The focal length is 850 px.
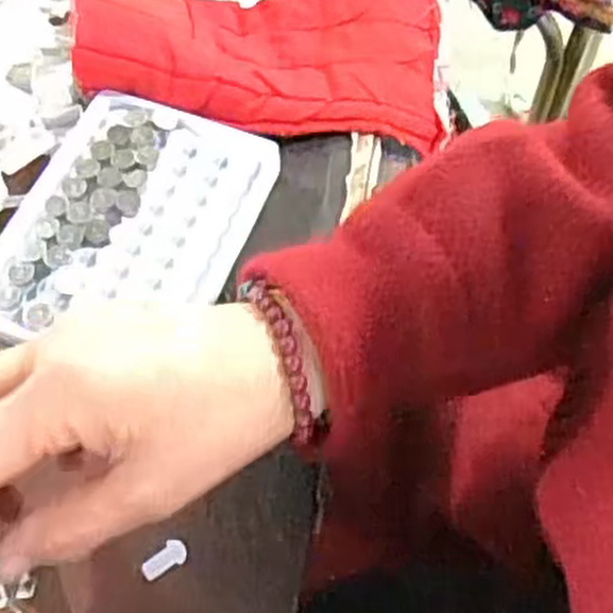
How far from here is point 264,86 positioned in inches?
16.43

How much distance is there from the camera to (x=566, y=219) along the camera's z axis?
29.3 cm

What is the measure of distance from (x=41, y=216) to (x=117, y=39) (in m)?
0.093

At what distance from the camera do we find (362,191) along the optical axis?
0.415m

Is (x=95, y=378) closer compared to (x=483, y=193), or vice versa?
(x=95, y=378)

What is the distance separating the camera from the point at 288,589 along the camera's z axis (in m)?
0.336

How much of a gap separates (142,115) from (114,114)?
0.016 m

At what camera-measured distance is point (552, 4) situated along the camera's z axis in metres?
0.811

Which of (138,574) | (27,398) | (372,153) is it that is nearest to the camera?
(27,398)

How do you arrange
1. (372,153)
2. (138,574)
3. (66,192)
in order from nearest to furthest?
(138,574)
(66,192)
(372,153)

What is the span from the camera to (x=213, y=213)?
38.7cm

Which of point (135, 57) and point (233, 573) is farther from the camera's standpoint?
point (135, 57)

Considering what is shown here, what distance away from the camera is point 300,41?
446mm

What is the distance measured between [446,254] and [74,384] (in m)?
0.126

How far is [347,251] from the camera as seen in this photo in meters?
0.297

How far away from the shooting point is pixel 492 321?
0.960ft

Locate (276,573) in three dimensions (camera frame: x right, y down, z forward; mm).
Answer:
(-11, 101, 337)

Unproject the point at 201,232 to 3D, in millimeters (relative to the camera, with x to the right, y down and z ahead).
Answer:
(-47, -34, 383)

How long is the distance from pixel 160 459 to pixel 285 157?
19.9 centimetres

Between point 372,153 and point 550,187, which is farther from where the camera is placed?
point 372,153

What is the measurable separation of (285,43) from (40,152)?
139mm

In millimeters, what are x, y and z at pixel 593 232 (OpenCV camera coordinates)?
(99, -26, 293)

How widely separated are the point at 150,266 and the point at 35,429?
130 millimetres
